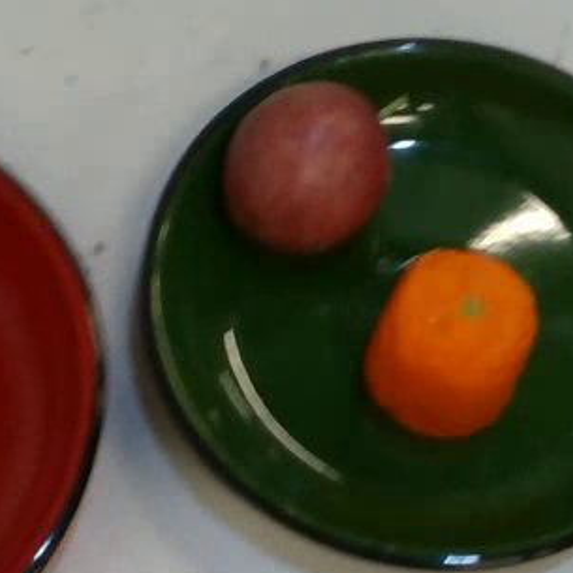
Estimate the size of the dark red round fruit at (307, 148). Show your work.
Real size ~ 6.4 cm
Endpoints: (307, 83), (307, 252)
Size in pixels = 252 - 83 = 169 px
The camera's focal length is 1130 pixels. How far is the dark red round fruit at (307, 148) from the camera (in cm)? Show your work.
Depth = focal length * real size / size in pixels = 1130 * 6.4 / 169 = 42.8 cm
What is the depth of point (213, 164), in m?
0.455
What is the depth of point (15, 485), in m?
0.419
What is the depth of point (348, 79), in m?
0.478
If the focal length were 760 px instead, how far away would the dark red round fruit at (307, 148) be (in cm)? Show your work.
Depth = focal length * real size / size in pixels = 760 * 6.4 / 169 = 28.8 cm
